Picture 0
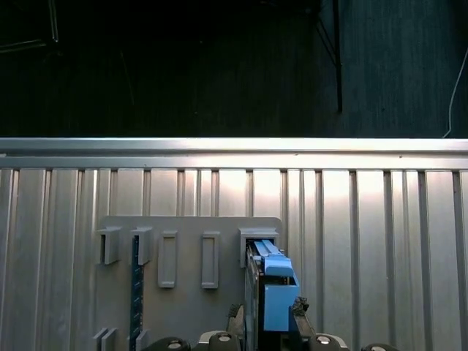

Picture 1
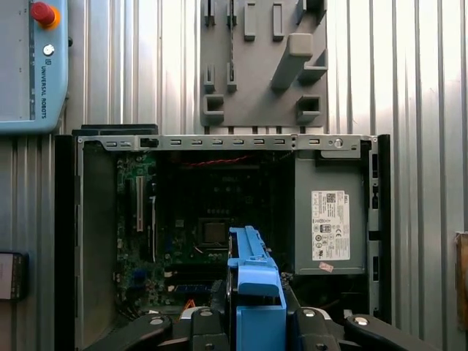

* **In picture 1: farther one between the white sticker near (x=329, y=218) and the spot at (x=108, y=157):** spot at (x=108, y=157)
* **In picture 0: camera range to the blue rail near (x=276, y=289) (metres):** 0.171
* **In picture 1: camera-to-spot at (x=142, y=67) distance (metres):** 0.477
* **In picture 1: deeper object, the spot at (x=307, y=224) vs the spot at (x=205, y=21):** spot at (x=205, y=21)
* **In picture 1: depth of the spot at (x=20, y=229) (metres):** 0.471
